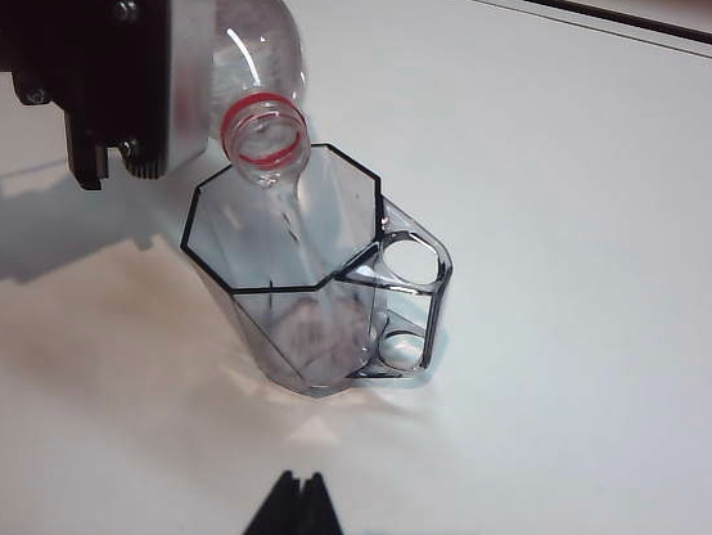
- Can you tell me whether the spot at pixel (186, 327) or the mug at (315, 286) is closer to the camera? Answer in a sentence.
- Between the mug at (315, 286) and the spot at pixel (186, 327), the nearer to the camera turns out to be the mug at (315, 286).
- Camera-to-spot at pixel (193, 255) range (mm)? Roughly is fine. Answer in a sentence.
- From where the picture was taken, the spot at pixel (193, 255) is about 218 mm away.
- Along the viewing direction, how far away is the spot at pixel (70, 293) (mm)? Roughly is fine. Answer in a sentence.
- The spot at pixel (70, 293) is at a depth of 340 mm.
- camera distance: the spot at pixel (555, 412) less than the spot at pixel (133, 136)?
- no
- Could you estimate how far the spot at pixel (600, 530) is from the camera (mm)? Roughly is fine. Answer in a sentence.
- In this image, the depth of the spot at pixel (600, 530) is roughly 242 mm.
